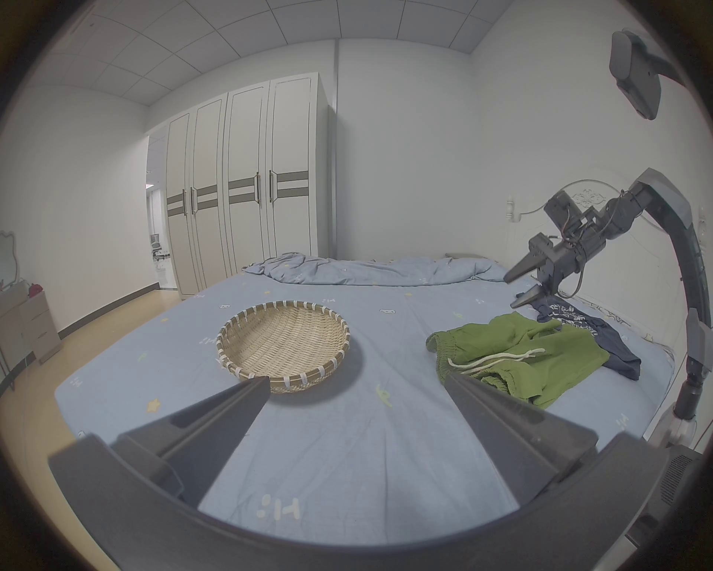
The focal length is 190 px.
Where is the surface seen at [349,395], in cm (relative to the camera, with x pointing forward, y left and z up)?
(31.4, 1.3, -19.5)

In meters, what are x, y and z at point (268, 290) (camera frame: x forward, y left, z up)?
(0.832, 0.403, -0.019)

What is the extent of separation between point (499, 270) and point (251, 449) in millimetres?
1329

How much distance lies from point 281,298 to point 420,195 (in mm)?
1655

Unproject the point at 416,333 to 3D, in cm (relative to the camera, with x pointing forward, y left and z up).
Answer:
(50.5, -16.2, -13.0)

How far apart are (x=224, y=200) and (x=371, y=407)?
172.2 centimetres

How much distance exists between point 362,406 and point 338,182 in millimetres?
1869

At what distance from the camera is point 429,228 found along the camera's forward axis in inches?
72.44

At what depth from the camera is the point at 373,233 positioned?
6.141 ft

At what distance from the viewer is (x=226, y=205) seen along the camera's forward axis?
1299mm

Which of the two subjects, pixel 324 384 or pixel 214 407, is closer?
pixel 214 407

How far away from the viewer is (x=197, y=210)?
4.264 feet

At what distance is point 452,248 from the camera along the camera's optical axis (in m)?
1.896

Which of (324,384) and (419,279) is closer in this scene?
(324,384)

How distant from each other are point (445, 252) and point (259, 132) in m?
2.025

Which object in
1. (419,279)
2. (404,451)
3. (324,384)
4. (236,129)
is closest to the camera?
(404,451)

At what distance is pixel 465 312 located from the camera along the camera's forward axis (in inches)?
24.35

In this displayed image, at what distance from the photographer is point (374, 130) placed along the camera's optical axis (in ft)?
5.050

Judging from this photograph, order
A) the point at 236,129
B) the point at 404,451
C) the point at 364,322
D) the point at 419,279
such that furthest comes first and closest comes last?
the point at 236,129
the point at 419,279
the point at 364,322
the point at 404,451

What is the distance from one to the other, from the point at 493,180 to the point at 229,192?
2313 mm

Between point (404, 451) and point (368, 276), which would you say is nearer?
point (404, 451)

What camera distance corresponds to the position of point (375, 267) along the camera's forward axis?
1005mm

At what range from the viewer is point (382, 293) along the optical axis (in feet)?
2.618
